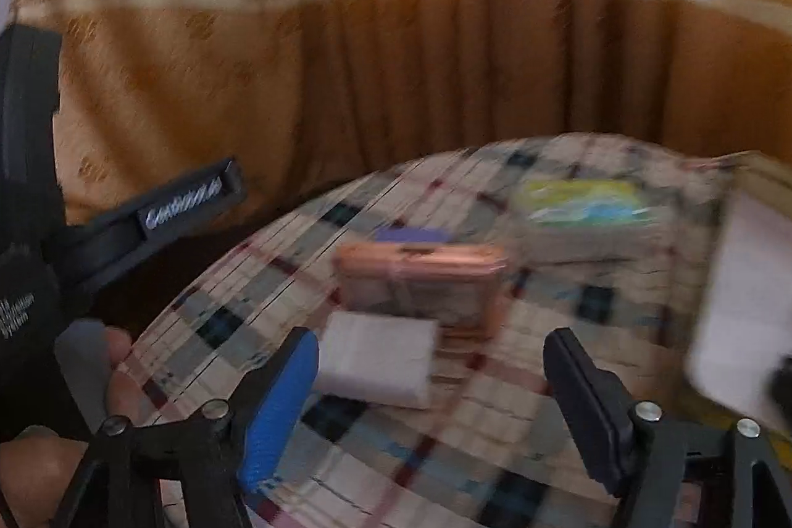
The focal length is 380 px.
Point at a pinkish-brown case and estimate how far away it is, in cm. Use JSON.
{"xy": [425, 286], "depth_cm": 15.5}
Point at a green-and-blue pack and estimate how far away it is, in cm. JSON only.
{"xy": [591, 212], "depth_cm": 19.4}
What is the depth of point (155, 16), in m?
0.59
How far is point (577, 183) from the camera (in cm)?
21.5
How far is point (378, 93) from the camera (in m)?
0.93
